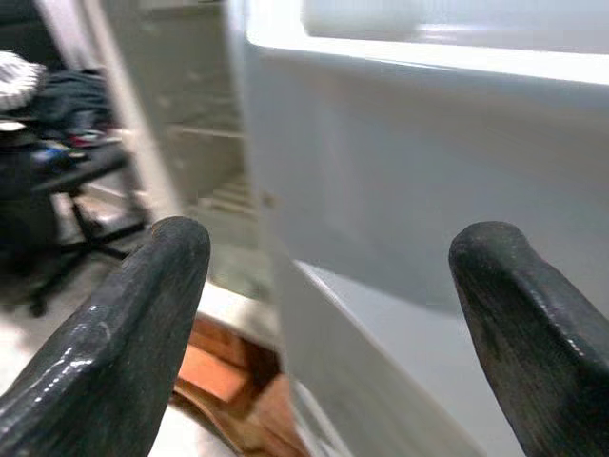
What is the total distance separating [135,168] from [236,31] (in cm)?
53.0

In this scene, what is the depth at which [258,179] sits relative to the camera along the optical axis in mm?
402

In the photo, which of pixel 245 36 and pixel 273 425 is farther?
pixel 273 425

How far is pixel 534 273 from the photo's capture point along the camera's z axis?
7.1 cm

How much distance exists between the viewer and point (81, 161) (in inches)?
46.31

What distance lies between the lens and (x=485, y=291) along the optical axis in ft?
0.268

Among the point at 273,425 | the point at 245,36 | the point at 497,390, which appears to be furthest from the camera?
the point at 273,425

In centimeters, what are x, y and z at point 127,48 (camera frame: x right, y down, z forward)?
(-31.4, -31.8, 68.7)

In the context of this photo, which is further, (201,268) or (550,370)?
(201,268)

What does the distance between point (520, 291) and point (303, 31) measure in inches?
13.06

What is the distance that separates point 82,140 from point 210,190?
0.631 m

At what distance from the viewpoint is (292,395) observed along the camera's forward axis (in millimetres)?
571

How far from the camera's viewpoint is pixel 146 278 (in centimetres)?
7.1

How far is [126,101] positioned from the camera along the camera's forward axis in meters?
0.709

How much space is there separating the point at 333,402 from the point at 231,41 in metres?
0.414

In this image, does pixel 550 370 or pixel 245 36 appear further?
pixel 245 36

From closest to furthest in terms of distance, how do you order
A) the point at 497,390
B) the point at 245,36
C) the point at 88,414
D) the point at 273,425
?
the point at 88,414 → the point at 497,390 → the point at 245,36 → the point at 273,425

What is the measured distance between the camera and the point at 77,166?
1.164 meters

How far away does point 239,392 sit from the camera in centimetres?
93.9

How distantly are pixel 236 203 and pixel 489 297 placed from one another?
762mm

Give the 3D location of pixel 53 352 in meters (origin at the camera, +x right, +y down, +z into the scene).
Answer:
(-0.037, 0.019, 0.056)

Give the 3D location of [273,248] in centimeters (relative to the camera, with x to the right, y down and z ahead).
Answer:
(-3.3, 2.7, 44.1)
